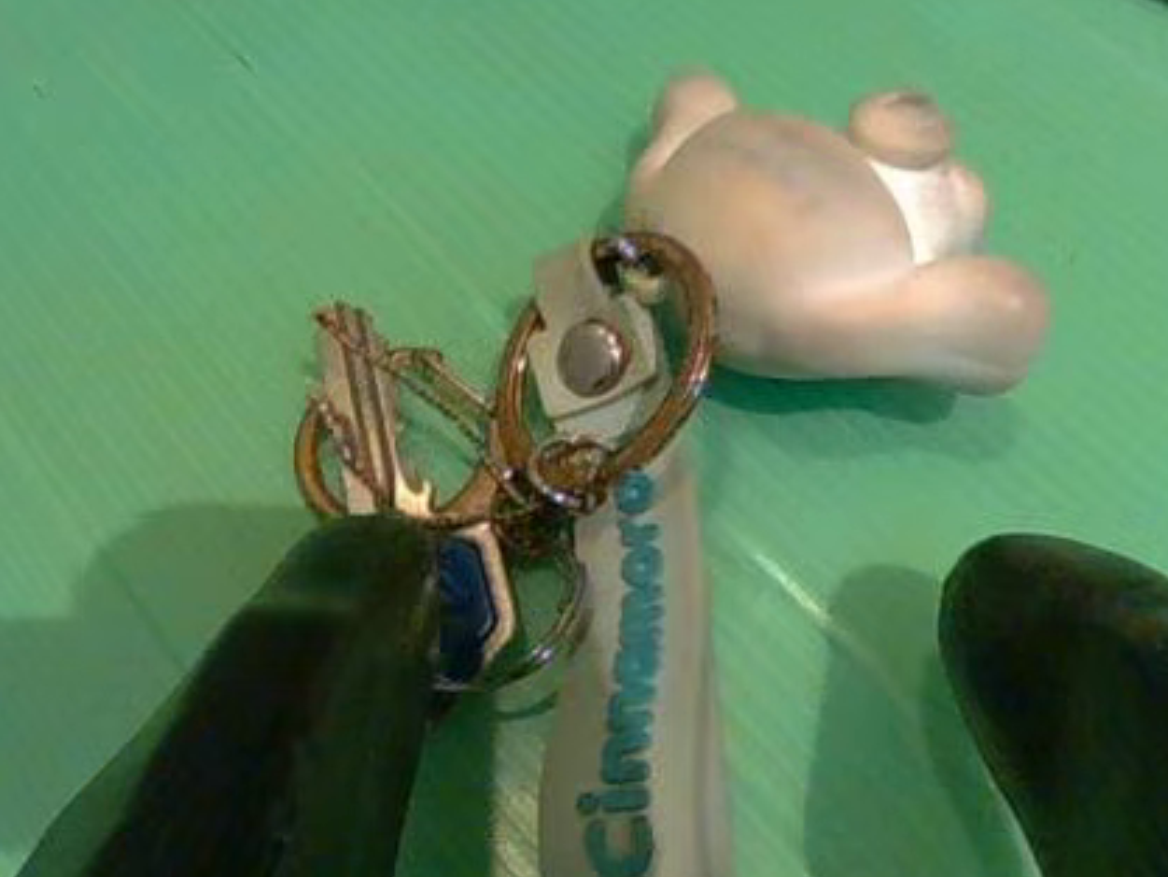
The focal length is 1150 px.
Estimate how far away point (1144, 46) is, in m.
0.16
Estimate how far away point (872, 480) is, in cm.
12.8
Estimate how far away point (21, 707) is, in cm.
11.6
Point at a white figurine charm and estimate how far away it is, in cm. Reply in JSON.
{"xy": [830, 253], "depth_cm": 11.7}
